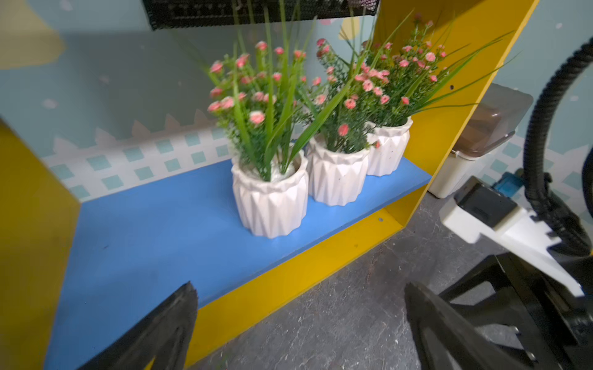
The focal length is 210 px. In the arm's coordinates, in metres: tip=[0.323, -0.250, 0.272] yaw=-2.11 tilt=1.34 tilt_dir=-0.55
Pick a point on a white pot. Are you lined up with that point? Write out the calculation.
White pot: at (270, 203)
Spot straight below the gripper: (293, 360)
Offset right in the image: about -0.027 m
Offset up in the image: about 0.111 m
Image right, in the arm's axes = (cos(yaw), sin(yaw)) = (cos(-2.11), sin(-2.11)) = (-0.513, -0.858)
Image up, in the arm's axes = (-sin(yaw), cos(yaw)) = (0.858, -0.513)
Move = offset right * image right + offset up * image up = -0.027 * (-0.513, -0.858) + 0.111 * (0.858, -0.513) = (0.109, -0.034) m
Goal = tip + move = (0.323, -0.250) + (0.109, -0.034) = (0.432, -0.284) m
Length of the move = sqrt(0.109^2 + (-0.034)^2) = 0.114 m
Lined up (within 0.02 m)? 0.114 >= 0.02, so no
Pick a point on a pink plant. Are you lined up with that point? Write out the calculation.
Pink plant: at (256, 116)
Spot straight below the gripper: (293, 360)
Offset right in the image: about -0.033 m
Offset up in the image: about 0.112 m
Image right, in the arm's axes = (cos(yaw), sin(yaw)) = (cos(-2.11), sin(-2.11)) = (-0.513, -0.858)
Image up, in the arm's axes = (-sin(yaw), cos(yaw)) = (0.858, -0.513)
Move = offset right * image right + offset up * image up = -0.033 * (-0.513, -0.858) + 0.112 * (0.858, -0.513) = (0.113, -0.029) m
Goal = tip + move = (0.323, -0.250) + (0.113, -0.029) = (0.436, -0.279) m
Length of the move = sqrt(0.113^2 + (-0.029)^2) = 0.117 m
Lined up (within 0.02 m)? 0.117 >= 0.02, so no
